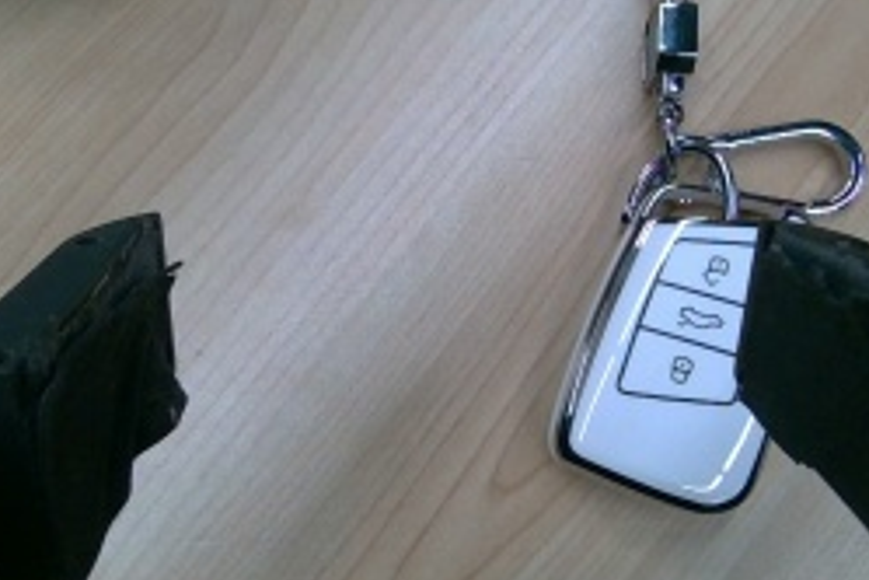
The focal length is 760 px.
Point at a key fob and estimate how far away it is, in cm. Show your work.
Position in the image: (661, 431)
Opposite edges: (640, 487), (728, 222)
Size in the image = √((728 - 640)² + (487 - 222)²) = 279 px
Real size ≈ 5.7 cm
Depth = focal length × real size / size in the image = 760 × 5.7 / 279 = 15.5 cm
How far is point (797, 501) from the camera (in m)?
0.158
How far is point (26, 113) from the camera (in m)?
0.202
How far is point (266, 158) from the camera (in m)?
0.191
